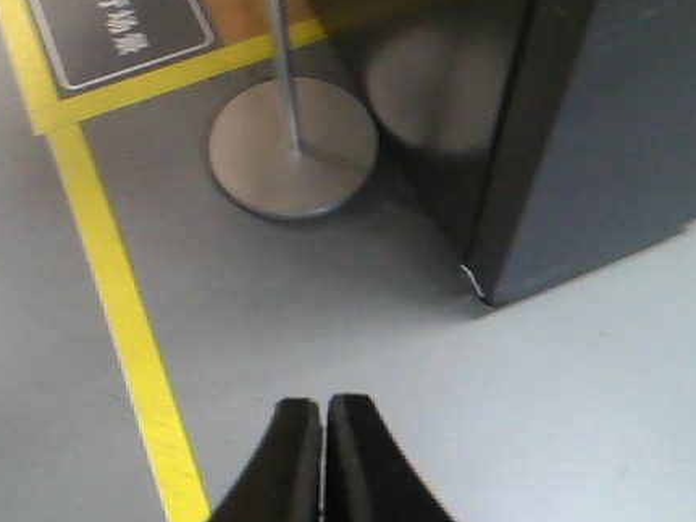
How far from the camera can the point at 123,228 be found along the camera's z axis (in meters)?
1.234

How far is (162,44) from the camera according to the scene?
1390 mm

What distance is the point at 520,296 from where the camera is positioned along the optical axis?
1.149m

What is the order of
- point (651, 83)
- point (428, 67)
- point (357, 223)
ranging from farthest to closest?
point (357, 223), point (428, 67), point (651, 83)

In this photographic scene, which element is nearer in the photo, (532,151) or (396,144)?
(532,151)

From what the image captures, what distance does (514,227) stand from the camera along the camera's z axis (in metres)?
0.931

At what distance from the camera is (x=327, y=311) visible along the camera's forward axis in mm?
1166

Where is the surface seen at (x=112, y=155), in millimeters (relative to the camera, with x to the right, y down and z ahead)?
(-388, -172, 1291)

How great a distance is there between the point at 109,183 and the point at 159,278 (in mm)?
197

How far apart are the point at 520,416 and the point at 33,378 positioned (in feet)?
2.251

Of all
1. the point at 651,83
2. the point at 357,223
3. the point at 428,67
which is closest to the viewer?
the point at 651,83

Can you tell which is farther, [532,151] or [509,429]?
[509,429]

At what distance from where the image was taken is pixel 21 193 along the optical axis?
1.267 m

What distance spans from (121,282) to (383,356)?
0.410m

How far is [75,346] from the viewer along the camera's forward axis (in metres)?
1.149

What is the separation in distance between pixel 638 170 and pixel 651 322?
1.026 feet

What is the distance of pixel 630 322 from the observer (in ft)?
3.794

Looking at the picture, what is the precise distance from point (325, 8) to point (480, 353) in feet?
2.035

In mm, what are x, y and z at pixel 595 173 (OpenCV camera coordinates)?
(271, -96, 886)

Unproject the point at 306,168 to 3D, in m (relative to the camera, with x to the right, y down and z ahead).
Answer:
(-0.066, -0.143, 1.236)

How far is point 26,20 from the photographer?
1.422m

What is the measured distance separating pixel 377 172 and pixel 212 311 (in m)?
0.342
